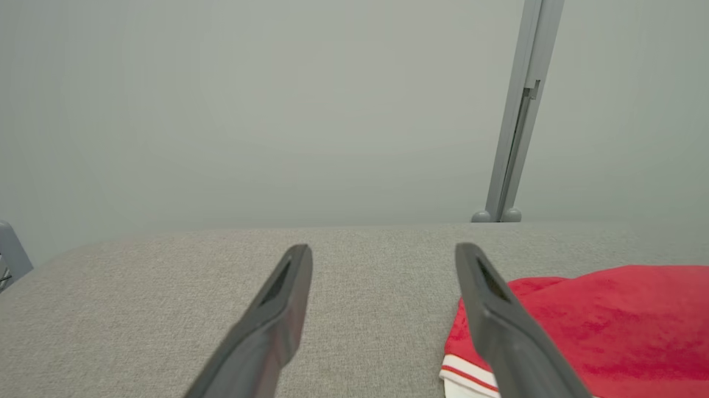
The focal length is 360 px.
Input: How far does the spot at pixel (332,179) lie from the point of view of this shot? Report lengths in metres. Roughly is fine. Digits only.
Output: 0.71
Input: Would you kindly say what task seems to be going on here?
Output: The gripper seems to be about to handle the cloth item lying on the surface.
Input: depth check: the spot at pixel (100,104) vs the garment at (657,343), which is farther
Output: spot at pixel (100,104)
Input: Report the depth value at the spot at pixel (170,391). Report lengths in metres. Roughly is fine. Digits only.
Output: 0.23
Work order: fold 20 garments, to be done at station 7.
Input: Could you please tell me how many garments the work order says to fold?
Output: 20 garments
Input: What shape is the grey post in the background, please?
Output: Long, straight and narrow
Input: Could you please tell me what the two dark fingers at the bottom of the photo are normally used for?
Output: They are normally used for gripping and picking things up.
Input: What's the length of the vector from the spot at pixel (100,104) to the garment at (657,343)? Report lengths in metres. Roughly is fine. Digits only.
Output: 0.81
